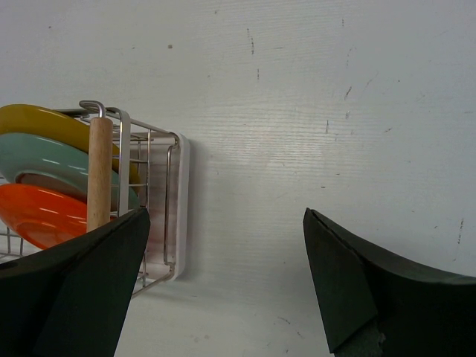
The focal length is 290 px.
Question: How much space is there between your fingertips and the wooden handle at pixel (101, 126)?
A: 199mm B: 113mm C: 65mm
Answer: B

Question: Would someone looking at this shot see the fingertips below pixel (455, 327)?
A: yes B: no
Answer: B

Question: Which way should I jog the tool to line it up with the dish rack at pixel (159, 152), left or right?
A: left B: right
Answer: A

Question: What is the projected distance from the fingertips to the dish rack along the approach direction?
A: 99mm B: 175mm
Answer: B

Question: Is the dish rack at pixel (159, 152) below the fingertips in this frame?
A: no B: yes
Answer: A

